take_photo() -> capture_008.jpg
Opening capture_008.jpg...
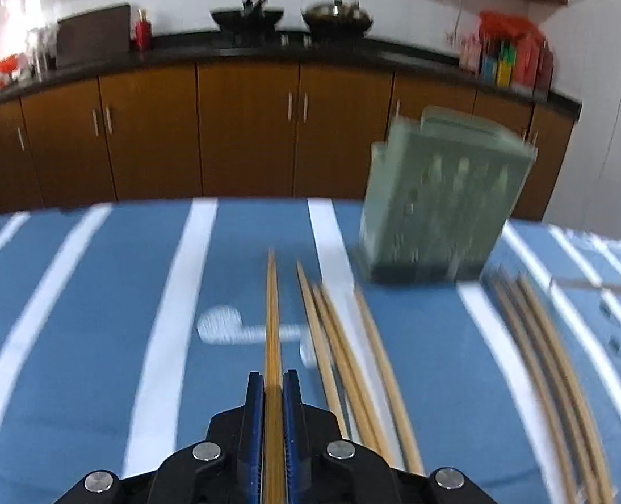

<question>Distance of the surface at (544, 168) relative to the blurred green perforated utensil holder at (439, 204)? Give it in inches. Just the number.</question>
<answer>73.7</answer>
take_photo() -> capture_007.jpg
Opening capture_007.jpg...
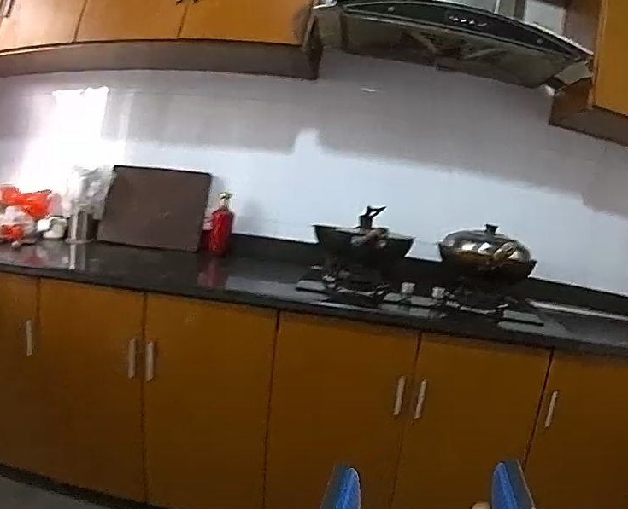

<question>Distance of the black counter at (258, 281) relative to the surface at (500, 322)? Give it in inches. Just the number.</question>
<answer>27.6</answer>
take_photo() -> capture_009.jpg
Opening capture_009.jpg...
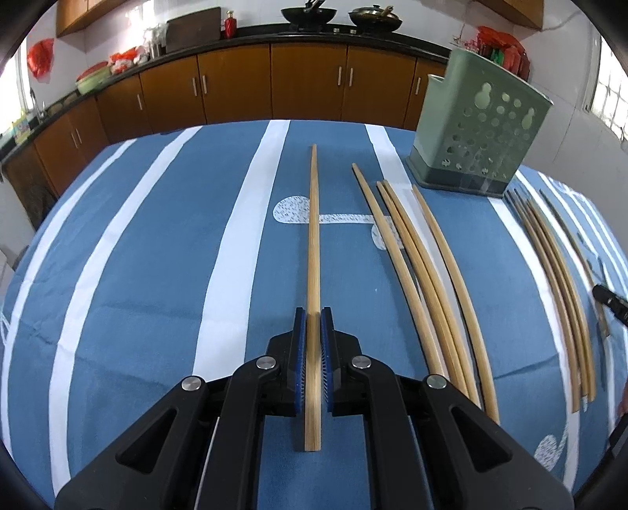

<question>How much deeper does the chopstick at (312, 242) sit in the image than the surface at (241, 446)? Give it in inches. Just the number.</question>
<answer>4.7</answer>
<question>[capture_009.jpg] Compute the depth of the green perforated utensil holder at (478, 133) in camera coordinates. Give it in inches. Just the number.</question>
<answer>6.4</answer>
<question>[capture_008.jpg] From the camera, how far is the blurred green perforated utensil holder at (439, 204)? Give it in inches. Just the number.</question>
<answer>10.3</answer>
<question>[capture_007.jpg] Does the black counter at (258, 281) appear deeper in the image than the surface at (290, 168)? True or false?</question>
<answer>False</answer>
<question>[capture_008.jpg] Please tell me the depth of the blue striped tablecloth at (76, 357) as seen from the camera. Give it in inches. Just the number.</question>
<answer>7.9</answer>
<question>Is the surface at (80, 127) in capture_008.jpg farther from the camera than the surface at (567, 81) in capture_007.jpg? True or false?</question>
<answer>False</answer>
